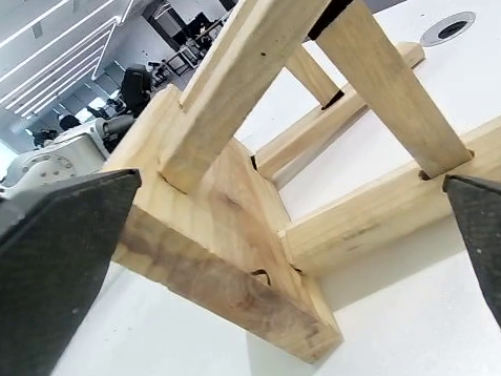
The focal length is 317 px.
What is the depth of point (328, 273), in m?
0.194
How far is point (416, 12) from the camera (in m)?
0.423
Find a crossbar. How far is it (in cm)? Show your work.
Position in the image: (392, 88)
Edge pixels: (365, 101), (411, 68)
Size in the image = √((411 - 365)² + (101 - 68)²) = 57 px
Physical size ≈ 2.5 cm
Distance = focal length · physical size / size in the image = 317 · 2.5 / 57 = 13.9 cm
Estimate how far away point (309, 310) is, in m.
0.151
